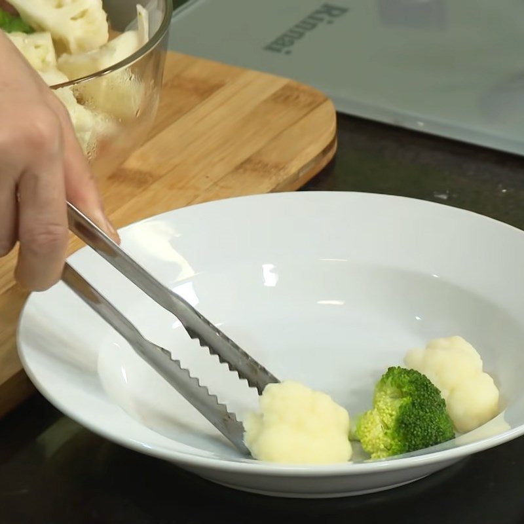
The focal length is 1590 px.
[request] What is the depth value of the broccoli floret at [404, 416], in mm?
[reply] About 736 mm.
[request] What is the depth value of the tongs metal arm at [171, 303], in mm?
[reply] About 760 mm.
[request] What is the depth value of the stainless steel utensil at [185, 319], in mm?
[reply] About 761 mm.
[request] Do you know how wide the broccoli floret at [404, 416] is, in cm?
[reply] About 4.4 cm.
